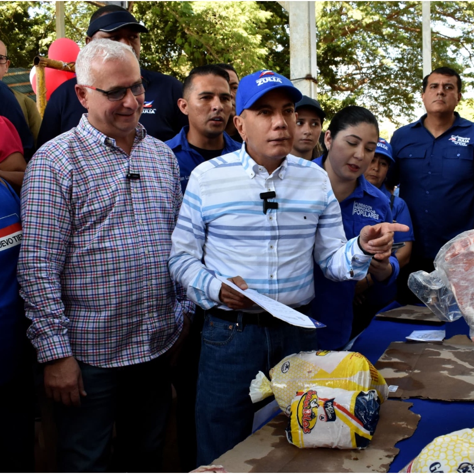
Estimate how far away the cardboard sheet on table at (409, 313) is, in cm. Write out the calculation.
Opposite edges: (376, 315), (442, 321)
Actual size ≈ 35.5 cm
Size in the image = sqrt((442 - 376)^2 + (321 - 315)^2) = 66 px
Focal length ≈ 530 px
Depth = focal length * actual size / size in the image = 530 * 35.5 / 66 = 285.1 cm
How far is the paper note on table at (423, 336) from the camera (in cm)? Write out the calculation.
Opposite edges: (406, 336), (445, 336)
Actual size ≈ 17.7 cm
Size in the image = 445 - 406 = 39 px
Depth = focal length * actual size / size in the image = 530 * 17.7 / 39 = 240.5 cm
